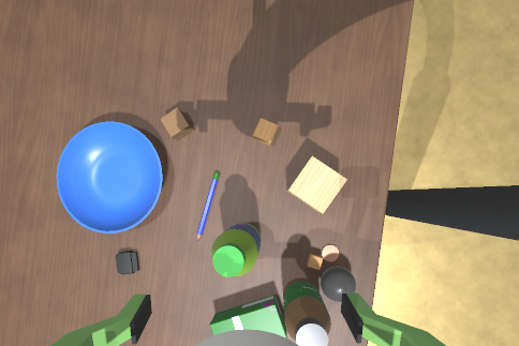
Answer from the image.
Relative to my fingertips, how far to the side is the cube near (316, 184)? A rough figure will do.
=> Approximately 84 millimeters right.
To get the tool pointing straight at the box near (251, 317), which way do I go and by how much? A rough figure will do.
=> You'd go 7 millimeters right and 136 millimeters down.
Still short of the cube near (316, 184) after the jaws advance 400 millimeters straight ahead? Write 1 for yes and 0 for no.
=> 0
If the end effector travels 300 millimeters straight along where it's pointed, does it stop short of the box near (251, 317)? Write 1 for yes and 0 for no.
=> 0
how far ahead of the gripper tips is the pencil along its axis
A rough figure will do.
=> 236 millimeters forward.
